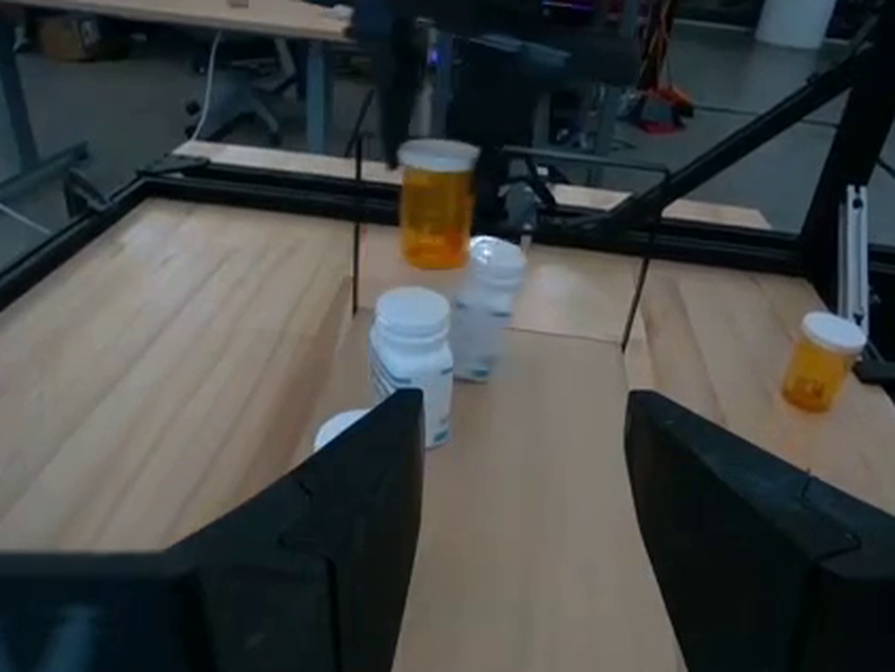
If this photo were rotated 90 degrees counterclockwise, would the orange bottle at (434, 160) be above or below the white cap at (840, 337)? below
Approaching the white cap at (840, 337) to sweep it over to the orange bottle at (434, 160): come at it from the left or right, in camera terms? right
